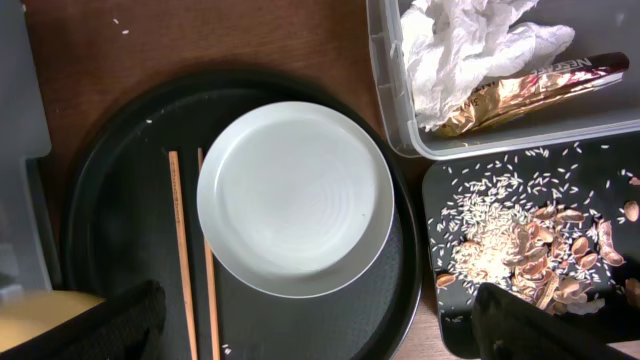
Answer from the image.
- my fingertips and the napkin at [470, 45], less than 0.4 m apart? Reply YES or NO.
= YES
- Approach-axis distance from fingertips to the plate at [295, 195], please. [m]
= 0.218
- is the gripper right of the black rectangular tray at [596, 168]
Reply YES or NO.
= NO
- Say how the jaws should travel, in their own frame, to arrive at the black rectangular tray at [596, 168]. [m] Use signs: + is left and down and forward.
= [-0.273, 0.051, 0.222]
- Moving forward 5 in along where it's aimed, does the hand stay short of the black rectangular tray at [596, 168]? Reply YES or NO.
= YES
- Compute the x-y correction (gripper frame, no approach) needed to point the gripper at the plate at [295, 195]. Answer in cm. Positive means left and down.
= [2.3, 8.0]
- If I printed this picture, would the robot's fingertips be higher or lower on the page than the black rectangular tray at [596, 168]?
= lower
